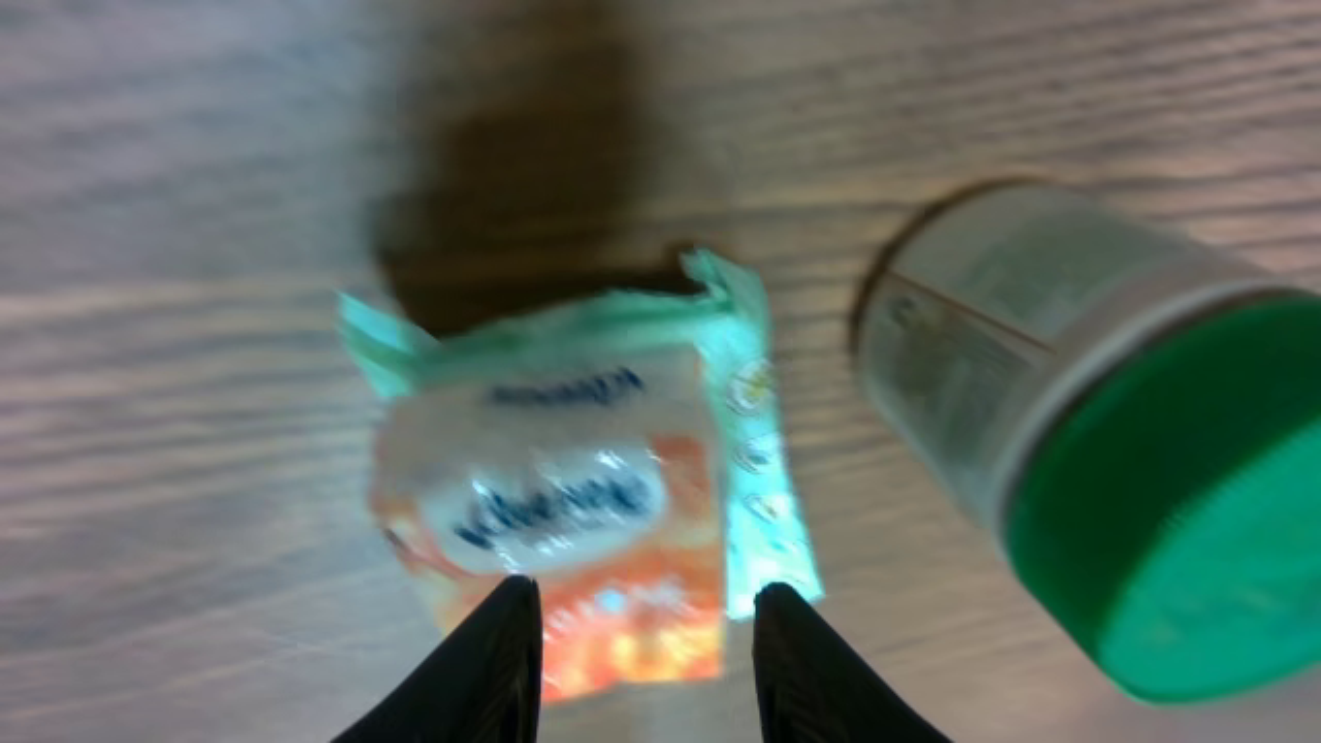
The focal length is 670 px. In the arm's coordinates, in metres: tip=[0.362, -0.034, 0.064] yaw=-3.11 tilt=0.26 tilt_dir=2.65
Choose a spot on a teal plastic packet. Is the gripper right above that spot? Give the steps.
Teal plastic packet: at (616, 327)
Spot straight below the gripper: (621, 495)
Error right in the picture: about 0.004 m
Error up in the picture: about 0.020 m
Picture right, in the arm's axes = (cos(yaw), sin(yaw)) = (cos(-3.11), sin(-3.11)) = (-1.000, -0.032)
Picture up, in the arm's axes = (-sin(yaw), cos(yaw)) = (0.032, -1.000)
Move = error right * picture right + error up * picture up = 0.004 * (-1.000, -0.032) + 0.020 * (0.032, -1.000) = (-0.003, -0.020) m
Goal = tip + move = (0.362, -0.034) + (-0.003, -0.020) = (0.359, -0.054) m
Distance to move = sqrt((-0.003)^2 + (-0.020)^2) = 0.02022 m
Lined up (within 0.02 m)? 0.02022 >= 0.02, so no
